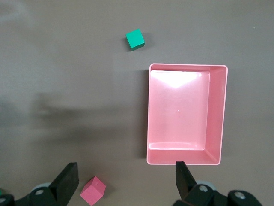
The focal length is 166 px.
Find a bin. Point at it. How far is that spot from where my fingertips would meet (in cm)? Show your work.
Where the fingertips would meet: at (127, 164), depth ≈ 16.4 cm
Bin: at (221, 116), depth ≈ 54.3 cm
Forward = object depth − fingertip depth = 54.3 − 16.4 = 37.9 cm
Right of the fingertips ≈ 28.6 cm
Down from the fingertips ≈ -1.8 cm
Straight-line distance = √(forward² + right² + down²) = √(37.9² + 28.6² + (-1.8)²) = 47.5 cm
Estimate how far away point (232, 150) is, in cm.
63.9
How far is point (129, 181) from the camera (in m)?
0.653
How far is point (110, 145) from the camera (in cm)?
63.6
